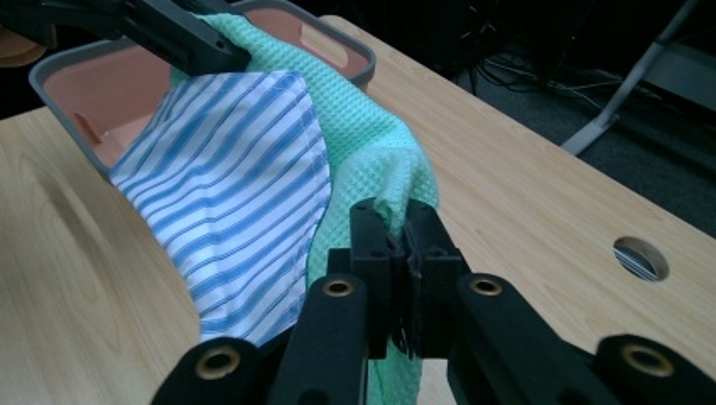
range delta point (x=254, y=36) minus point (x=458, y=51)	-146.6 cm
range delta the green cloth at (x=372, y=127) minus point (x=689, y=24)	-109.6 cm
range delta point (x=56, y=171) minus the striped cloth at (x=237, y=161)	22.9 cm
